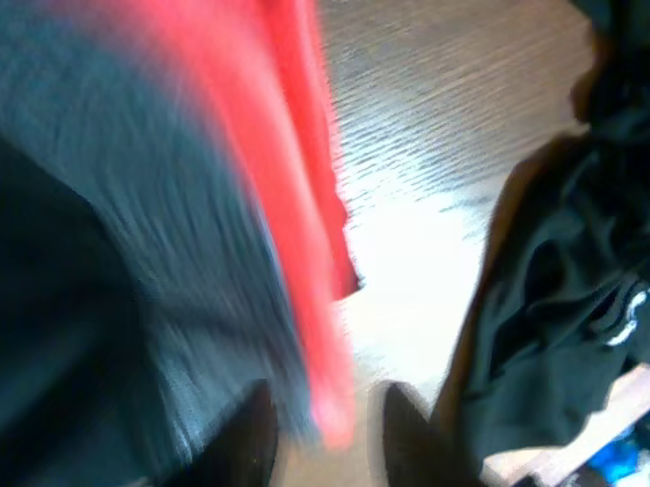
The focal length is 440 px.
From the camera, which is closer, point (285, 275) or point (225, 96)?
point (225, 96)

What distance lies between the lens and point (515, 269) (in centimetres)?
24.4

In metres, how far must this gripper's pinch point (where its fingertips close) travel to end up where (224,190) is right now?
0.092

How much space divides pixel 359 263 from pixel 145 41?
0.124 metres

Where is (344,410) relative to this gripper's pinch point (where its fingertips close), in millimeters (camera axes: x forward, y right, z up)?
(151, 11, -59)

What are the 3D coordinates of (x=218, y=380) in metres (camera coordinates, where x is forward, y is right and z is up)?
(0.195, -0.047, -0.061)

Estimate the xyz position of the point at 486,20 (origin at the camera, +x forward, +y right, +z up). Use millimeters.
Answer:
(183, 68, 94)

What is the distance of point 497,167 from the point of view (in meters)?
0.221

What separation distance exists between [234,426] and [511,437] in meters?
0.314

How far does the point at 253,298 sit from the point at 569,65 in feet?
0.618

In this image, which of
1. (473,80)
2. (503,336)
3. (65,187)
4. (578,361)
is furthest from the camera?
(578,361)

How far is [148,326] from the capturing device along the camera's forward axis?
0.171m

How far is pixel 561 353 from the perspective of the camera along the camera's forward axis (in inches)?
11.70

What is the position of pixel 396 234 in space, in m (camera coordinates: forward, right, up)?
(0.209, 0.034, 0.004)

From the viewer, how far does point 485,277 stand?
253 millimetres

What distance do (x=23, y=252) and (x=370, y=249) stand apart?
5.30 inches

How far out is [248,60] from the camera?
145 millimetres

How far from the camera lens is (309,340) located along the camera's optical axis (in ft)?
0.683

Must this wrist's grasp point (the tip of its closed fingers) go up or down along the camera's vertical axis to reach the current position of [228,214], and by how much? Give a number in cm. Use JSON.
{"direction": "up", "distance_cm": 4.5}

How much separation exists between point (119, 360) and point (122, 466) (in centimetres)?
5.7

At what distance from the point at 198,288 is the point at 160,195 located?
0.133 feet

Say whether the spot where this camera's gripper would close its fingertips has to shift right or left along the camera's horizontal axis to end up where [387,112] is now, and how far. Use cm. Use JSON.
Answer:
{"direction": "right", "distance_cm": 2.5}

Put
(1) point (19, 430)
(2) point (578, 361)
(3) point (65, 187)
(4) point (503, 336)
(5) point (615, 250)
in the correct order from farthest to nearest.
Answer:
(2) point (578, 361), (4) point (503, 336), (5) point (615, 250), (1) point (19, 430), (3) point (65, 187)

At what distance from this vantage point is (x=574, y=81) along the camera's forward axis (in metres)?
0.220

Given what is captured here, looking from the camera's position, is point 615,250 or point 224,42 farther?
point 615,250

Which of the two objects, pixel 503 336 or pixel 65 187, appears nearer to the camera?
pixel 65 187

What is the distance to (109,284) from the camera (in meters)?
0.157
